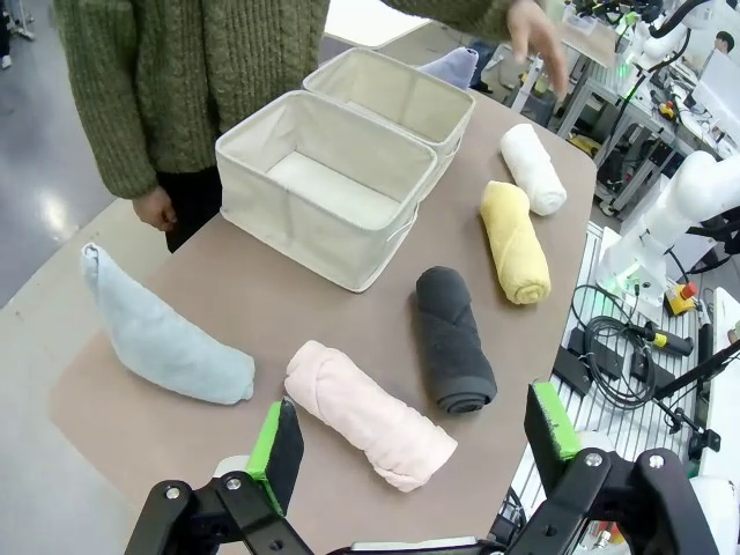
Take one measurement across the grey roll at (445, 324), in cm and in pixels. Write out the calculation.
Physical span: about 20.8 cm
Edge pixels: (431, 268), (467, 412)
Span in pixels = sqrt((467 - 431)^2 + (412 - 268)^2) = 148 px
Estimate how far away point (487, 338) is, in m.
0.63
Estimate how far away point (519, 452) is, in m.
0.54
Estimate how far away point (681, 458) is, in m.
0.70
